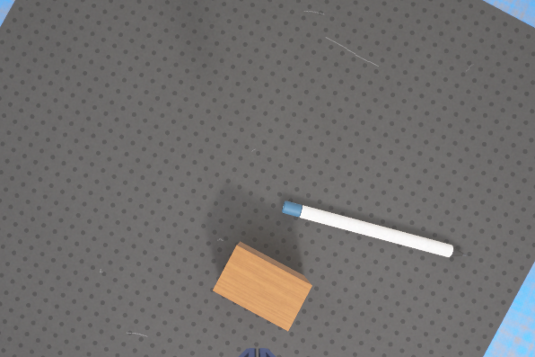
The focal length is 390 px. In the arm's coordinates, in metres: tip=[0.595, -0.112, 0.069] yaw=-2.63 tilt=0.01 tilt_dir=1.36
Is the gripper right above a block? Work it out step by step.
Block: at (263, 286)
Where the gripper would land: (257, 302)
Gap right in the picture ≈ 0.004 m
Gap up in the picture ≈ 0.011 m
Picture right, in the arm's axes = (cos(yaw), sin(yaw)) = (cos(-2.63), sin(-2.63)) = (-0.872, -0.490)
Picture up, in the arm's axes = (-sin(yaw), cos(yaw)) = (0.490, -0.872)
Move = gap right * picture right + gap up * picture up = 0.004 * (-0.872, -0.490) + 0.011 * (0.490, -0.872) = (0.002, -0.012) m
Goal = tip + move = (0.595, -0.112) + (0.002, -0.012) = (0.597, -0.124) m
Distance to move = sqrt(0.002^2 + (-0.012)^2) = 0.012 m
Lined up (within 0.02 m)? 0.012 < 0.02, so yes
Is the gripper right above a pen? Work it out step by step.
Pen: at (371, 229)
Where the gripper would land: (257, 302)
Gap right in the picture ≈ 0.083 m
Gap up in the picture ≈ 0.046 m
Picture right, in the arm's axes = (cos(yaw), sin(yaw)) = (cos(-2.63), sin(-2.63)) = (-0.872, -0.490)
Picture up, in the arm's axes = (-sin(yaw), cos(yaw)) = (0.490, -0.872)
Move = gap right * picture right + gap up * picture up = 0.083 * (-0.872, -0.490) + 0.046 * (0.490, -0.872) = (-0.050, -0.081) m
Goal = tip + move = (0.595, -0.112) + (-0.050, -0.081) = (0.545, -0.193) m
Distance to move = sqrt((-0.050)^2 + (-0.081)^2) = 0.095 m
Lined up (within 0.02 m)? 0.095 >= 0.02, so no
